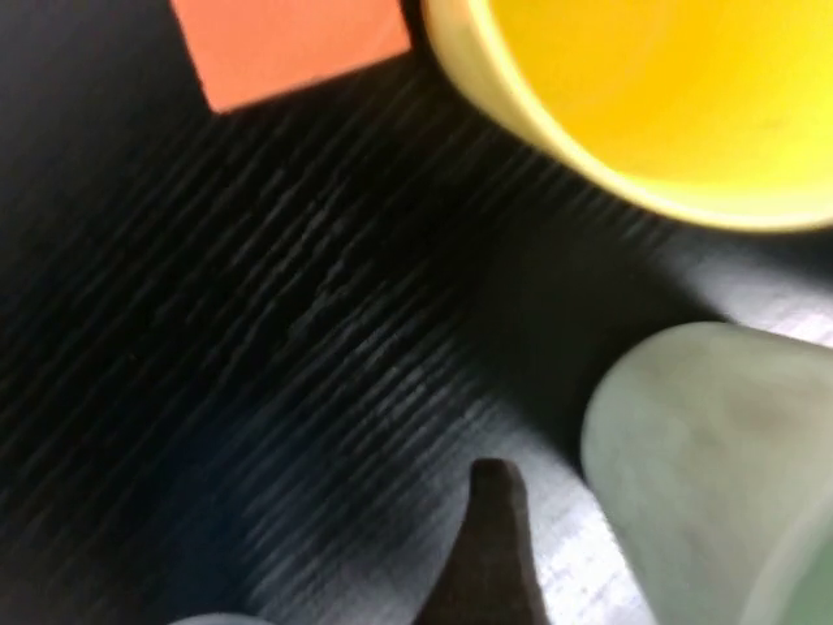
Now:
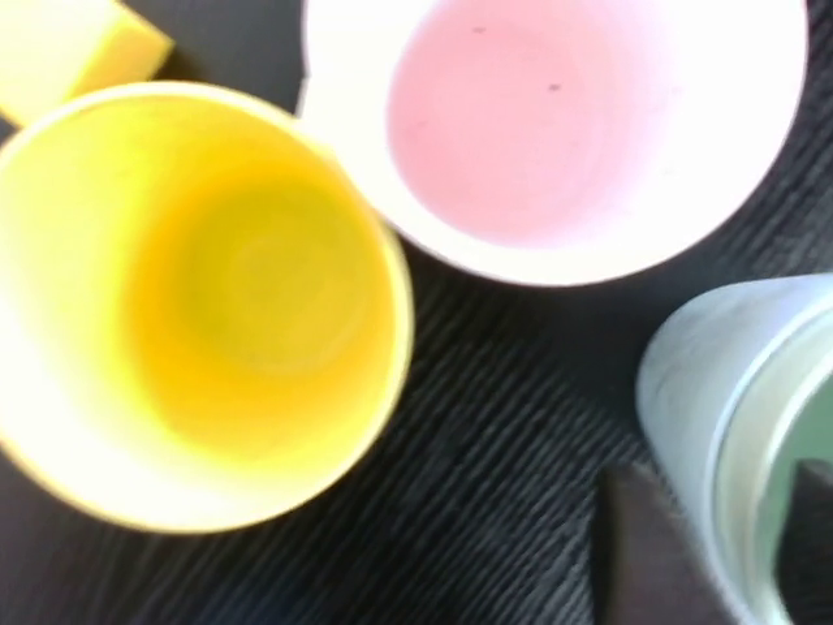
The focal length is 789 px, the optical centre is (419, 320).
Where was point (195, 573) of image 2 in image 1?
[341, 350]
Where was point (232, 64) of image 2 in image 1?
out of view
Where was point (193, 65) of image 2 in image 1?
out of view
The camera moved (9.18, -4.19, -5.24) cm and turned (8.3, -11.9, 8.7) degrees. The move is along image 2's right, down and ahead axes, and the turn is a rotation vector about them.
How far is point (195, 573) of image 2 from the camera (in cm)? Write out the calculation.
Same point in image 1: (341, 350)
Lens distortion: small
With the camera's turn undone = (341, 350) rotated by (-8.3, 11.9, -8.7) degrees = (520, 465)
Parallax in x = 520 - 195 = 325 px
Pixels from centre = 520 - 419 = 101 px
Depth = (focal length * move right - pixels from centre * move ahead) / parallax = (789 * 9.18 - 101 * (-5.24)) / 325 = (7243.02 - (-529.24)) / 325 = 7772.26 / 325 = 23.9 cm
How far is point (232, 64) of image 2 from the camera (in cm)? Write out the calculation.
Same point in image 1: out of view, so can't triangulate
Depth ~ 23.3 cm
